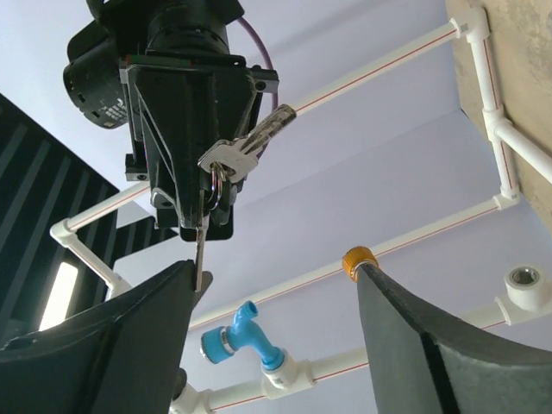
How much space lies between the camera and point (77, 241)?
2.613 feet

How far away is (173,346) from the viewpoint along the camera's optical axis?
118 mm

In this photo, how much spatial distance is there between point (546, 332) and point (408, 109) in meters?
0.591

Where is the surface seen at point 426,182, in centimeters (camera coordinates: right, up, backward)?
(36.9, 6.0, -88.7)

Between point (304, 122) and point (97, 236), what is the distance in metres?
2.068

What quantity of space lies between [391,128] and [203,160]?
94.1 cm

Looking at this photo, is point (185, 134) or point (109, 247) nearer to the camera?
point (185, 134)

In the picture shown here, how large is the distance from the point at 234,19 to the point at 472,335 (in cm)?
25.0

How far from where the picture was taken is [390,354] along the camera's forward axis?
96mm

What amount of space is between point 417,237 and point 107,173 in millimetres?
838

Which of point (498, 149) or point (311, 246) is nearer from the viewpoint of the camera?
point (498, 149)

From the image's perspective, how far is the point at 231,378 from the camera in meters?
0.826

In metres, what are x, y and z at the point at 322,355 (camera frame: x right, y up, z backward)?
(0.098, -0.314, -0.773)

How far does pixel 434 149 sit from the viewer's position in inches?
36.49

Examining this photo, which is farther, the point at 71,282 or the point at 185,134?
the point at 71,282

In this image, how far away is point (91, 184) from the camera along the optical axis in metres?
2.759

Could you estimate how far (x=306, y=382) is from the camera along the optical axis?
44.6cm

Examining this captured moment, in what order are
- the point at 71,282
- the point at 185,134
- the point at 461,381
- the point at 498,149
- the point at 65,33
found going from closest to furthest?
the point at 461,381 < the point at 185,134 < the point at 498,149 < the point at 65,33 < the point at 71,282

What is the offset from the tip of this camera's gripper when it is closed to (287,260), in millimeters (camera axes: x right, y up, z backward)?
(31, -114, -811)

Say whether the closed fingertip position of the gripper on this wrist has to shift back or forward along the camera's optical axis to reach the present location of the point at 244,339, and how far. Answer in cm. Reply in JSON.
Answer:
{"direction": "forward", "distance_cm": 27.1}

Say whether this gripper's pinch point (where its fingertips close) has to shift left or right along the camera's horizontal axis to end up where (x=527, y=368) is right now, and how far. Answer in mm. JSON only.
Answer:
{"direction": "right", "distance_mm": 28}

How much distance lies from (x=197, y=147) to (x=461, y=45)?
2.530 feet

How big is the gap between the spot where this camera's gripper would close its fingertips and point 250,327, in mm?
289

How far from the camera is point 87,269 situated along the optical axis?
242.2 cm

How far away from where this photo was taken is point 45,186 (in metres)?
2.346

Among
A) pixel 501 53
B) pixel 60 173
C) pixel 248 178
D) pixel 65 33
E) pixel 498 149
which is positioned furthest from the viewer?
pixel 60 173

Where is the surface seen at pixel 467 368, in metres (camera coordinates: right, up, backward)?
(0.029, -0.025, -0.055)
